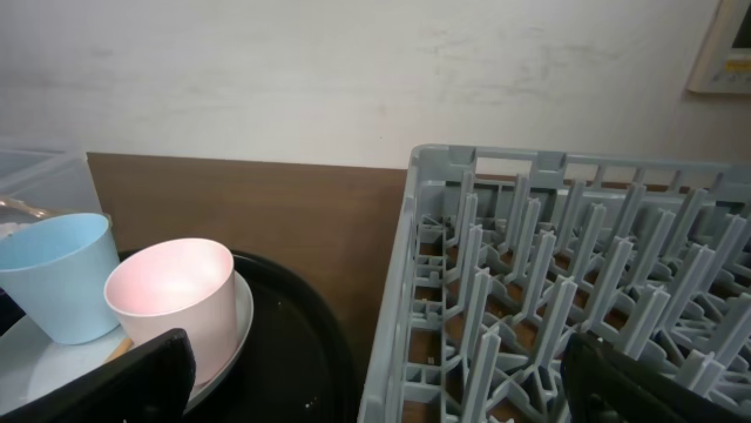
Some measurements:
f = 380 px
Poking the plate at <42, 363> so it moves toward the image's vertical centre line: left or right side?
Left
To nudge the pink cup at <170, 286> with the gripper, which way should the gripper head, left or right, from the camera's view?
Left
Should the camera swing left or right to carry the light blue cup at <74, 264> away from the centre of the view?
Right
